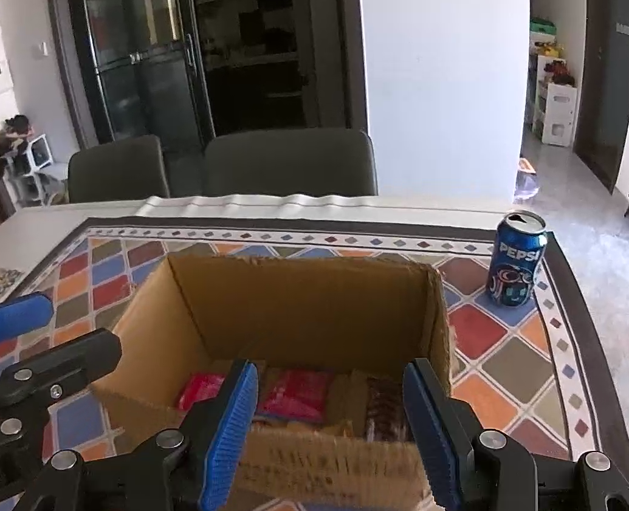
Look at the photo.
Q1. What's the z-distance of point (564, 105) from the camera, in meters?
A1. 2.613 m.

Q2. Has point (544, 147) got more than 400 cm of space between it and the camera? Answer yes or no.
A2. No.

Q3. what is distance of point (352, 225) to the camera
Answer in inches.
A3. 24.3 in.

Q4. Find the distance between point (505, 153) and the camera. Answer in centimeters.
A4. 127.7 cm.

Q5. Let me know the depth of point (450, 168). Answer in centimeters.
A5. 137.0 cm.

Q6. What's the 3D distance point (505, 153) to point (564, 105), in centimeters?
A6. 222.0 cm.

